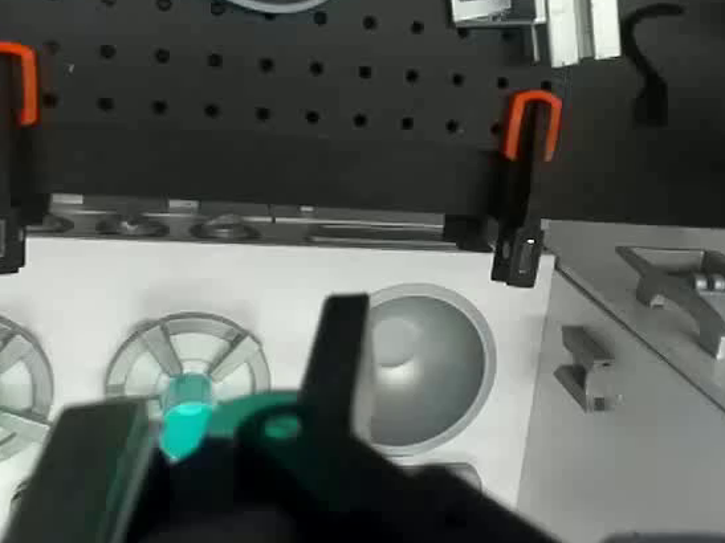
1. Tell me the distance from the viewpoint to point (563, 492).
about 31.3 inches
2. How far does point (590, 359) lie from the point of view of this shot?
about 29.9 inches
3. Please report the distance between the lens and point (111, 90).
about 25.4 inches
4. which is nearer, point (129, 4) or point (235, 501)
point (235, 501)
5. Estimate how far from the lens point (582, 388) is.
about 29.4 inches
